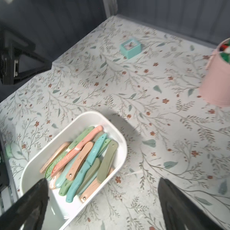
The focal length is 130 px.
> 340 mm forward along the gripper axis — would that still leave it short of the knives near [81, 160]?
No
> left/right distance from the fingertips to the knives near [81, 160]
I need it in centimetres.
6.4 cm left
